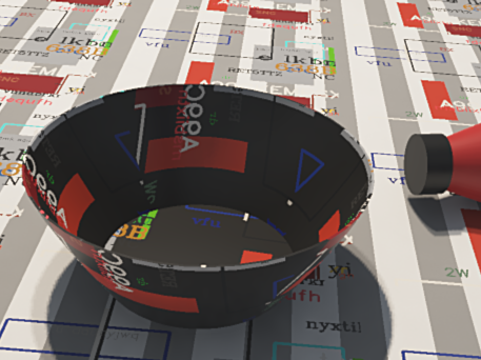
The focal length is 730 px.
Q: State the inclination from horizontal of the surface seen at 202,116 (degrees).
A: 65
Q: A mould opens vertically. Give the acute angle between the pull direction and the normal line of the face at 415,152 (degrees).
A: 90
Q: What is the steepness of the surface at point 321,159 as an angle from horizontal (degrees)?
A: 64
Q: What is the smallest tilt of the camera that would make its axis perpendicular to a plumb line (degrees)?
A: 32
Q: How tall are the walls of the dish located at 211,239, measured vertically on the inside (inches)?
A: 2.0
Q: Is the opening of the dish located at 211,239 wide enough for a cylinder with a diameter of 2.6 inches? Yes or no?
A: yes
